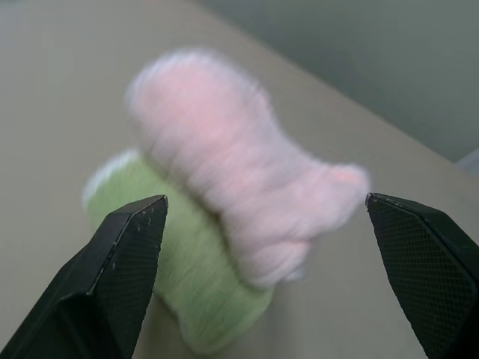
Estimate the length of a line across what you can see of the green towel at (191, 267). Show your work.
Actual size ≈ 12.2 cm
Opposite edges: (109, 163), (243, 333)
Apparent size = √((243 - 109)² + (333 - 163)²) = 216 px
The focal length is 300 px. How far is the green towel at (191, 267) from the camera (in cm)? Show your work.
Depth = focal length · actual size / apparent size = 300 · 12.2 / 216 = 16.9 cm
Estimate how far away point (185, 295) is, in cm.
15.7
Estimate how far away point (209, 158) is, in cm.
12.6
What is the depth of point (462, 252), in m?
0.065
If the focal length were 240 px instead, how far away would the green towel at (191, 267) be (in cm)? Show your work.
Depth = focal length · actual size / apparent size = 240 · 12.2 / 216 = 13.6 cm
